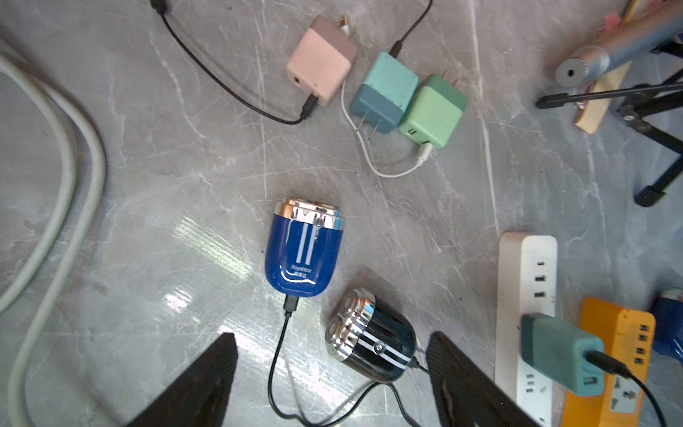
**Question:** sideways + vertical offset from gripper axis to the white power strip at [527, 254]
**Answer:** Shift 17.8 centimetres right and 4.5 centimetres down.

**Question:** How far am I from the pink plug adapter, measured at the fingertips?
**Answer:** It's 18.1 centimetres.

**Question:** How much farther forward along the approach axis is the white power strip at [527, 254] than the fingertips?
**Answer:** 11.6 centimetres more.

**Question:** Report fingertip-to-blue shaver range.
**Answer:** About 9.0 centimetres.

